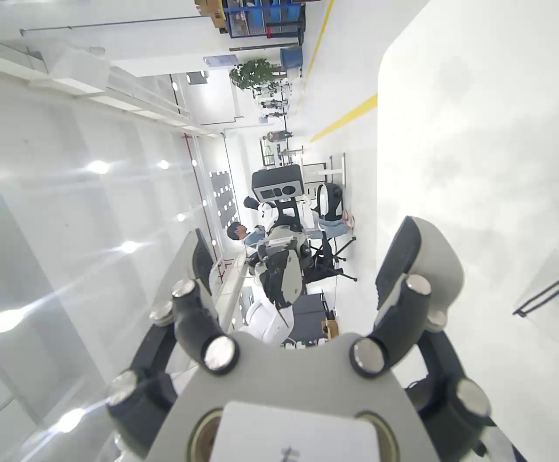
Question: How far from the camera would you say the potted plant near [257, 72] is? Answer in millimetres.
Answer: 4825 millimetres

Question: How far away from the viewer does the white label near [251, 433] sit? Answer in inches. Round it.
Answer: 2 inches

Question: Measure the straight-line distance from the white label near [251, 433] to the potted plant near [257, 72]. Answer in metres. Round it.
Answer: 6.06 metres

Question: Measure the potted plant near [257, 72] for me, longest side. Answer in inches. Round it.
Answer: 46 inches

